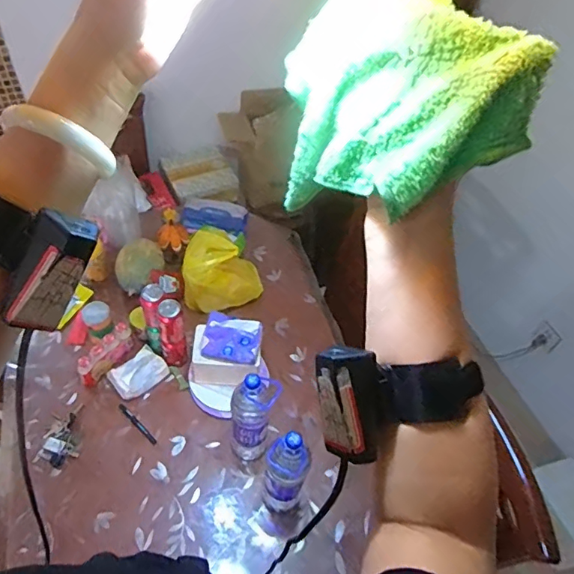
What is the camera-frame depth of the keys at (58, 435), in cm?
120.5
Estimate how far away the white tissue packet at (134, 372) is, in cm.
128.7
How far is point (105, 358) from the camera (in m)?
1.28
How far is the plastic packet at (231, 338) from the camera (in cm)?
117.0
